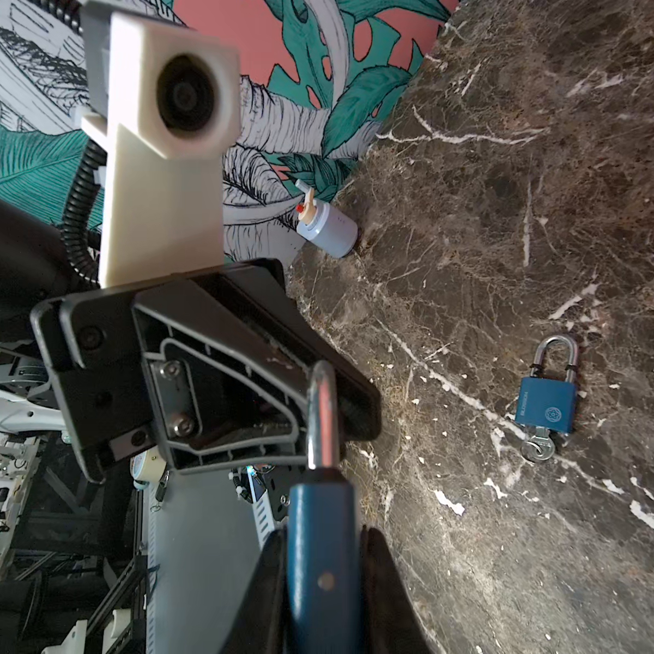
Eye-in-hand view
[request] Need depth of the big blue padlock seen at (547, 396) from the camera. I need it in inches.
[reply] roughly 10.8 inches
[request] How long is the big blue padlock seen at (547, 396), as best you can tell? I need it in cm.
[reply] roughly 9.4 centimetres
